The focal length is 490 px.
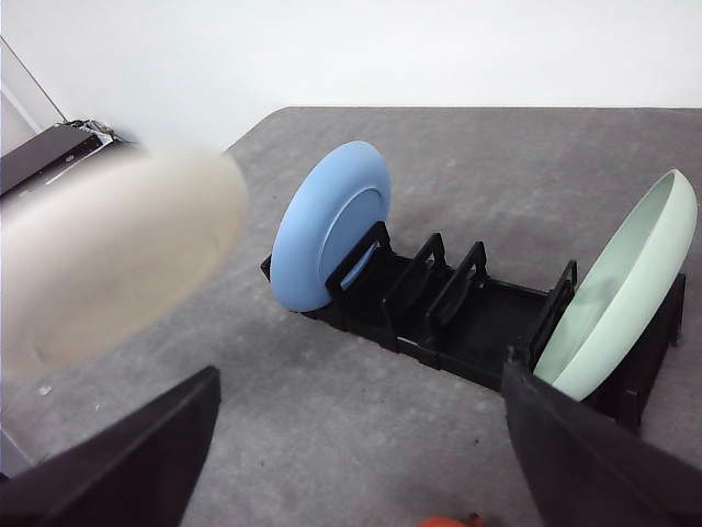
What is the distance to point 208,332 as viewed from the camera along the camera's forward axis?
0.650m

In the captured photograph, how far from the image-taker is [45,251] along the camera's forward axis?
0.295 m

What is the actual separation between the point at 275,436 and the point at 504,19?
2.071 feet

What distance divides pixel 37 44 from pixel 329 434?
1.797m

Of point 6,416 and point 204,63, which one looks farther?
point 204,63

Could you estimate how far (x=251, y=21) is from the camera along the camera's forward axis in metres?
0.999

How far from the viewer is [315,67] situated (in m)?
0.991

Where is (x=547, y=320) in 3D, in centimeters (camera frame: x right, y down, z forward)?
(15.9, 4.9, 42.3)

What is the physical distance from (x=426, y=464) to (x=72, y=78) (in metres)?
1.801

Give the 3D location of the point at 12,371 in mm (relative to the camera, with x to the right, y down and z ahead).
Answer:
(-231, 73, 331)

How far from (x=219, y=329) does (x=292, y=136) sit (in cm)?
49.4

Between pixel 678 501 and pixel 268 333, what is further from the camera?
pixel 268 333

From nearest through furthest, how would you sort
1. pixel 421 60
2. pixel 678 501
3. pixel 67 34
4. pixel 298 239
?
1. pixel 678 501
2. pixel 298 239
3. pixel 421 60
4. pixel 67 34

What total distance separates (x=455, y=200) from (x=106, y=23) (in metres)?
1.153

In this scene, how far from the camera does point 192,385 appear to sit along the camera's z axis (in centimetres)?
11.1

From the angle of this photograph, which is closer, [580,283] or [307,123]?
[580,283]

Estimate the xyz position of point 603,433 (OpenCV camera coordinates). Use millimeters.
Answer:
(44, 31, 89)

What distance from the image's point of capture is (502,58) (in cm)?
75.3

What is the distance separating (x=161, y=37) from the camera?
1.215 meters

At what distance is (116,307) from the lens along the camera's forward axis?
35.4 cm

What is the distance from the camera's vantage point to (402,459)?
1.426 feet

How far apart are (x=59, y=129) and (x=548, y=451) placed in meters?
2.199

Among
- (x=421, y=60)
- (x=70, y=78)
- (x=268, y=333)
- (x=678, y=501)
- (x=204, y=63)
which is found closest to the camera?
(x=678, y=501)
